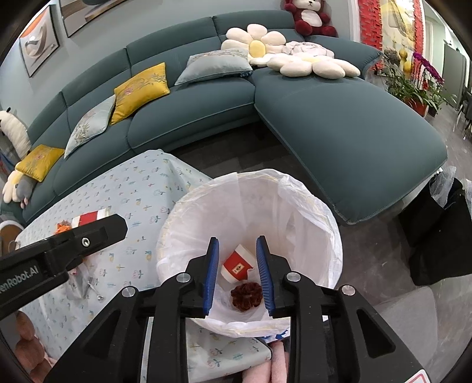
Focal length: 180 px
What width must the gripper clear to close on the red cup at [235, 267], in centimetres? 6.1 centimetres
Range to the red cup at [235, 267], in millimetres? 414 millimetres
